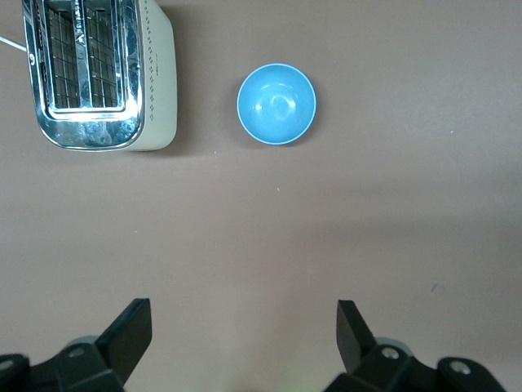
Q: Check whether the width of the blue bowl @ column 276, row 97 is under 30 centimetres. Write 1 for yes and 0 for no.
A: 1
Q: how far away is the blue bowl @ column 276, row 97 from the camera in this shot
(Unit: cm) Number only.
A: 56.9
